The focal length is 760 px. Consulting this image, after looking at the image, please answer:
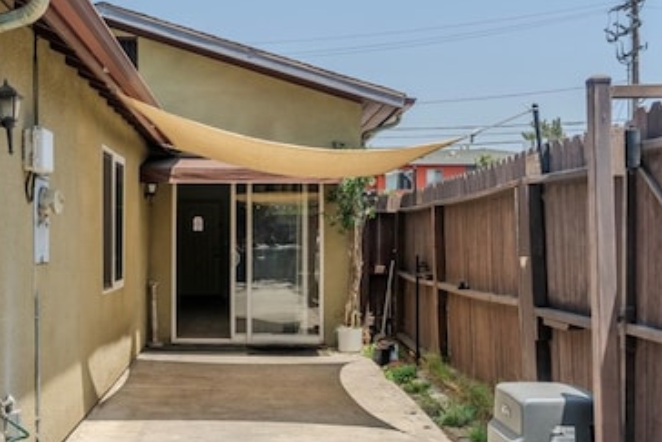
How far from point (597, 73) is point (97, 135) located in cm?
578

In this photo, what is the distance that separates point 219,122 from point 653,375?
10004 mm

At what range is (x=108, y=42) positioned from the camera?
6368 mm

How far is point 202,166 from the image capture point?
1272 centimetres

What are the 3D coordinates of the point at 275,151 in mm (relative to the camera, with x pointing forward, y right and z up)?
(8962, -659, 801)

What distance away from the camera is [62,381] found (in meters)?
6.90

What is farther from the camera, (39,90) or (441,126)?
(441,126)

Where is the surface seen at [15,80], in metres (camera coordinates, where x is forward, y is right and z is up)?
(5.45, -2.31, 1.03)

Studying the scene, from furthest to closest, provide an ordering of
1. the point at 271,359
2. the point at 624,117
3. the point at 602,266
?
the point at 271,359, the point at 624,117, the point at 602,266

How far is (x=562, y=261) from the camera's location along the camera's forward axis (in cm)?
633

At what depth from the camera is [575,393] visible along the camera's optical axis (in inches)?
200

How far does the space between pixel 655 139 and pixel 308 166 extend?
17.7 feet

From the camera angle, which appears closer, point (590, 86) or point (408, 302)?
point (590, 86)

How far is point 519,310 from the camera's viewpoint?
7.02 metres

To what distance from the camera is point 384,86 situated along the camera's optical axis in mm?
13487

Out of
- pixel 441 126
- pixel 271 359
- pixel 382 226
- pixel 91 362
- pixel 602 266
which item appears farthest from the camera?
pixel 441 126

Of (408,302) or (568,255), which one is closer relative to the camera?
(568,255)

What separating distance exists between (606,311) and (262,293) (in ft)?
30.3

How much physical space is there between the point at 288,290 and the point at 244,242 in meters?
1.14

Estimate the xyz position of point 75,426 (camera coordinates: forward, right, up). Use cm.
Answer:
(740, -258, -208)

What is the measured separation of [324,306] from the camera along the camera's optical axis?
44.1ft

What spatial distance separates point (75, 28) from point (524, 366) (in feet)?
15.1

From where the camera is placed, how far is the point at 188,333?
14125 mm
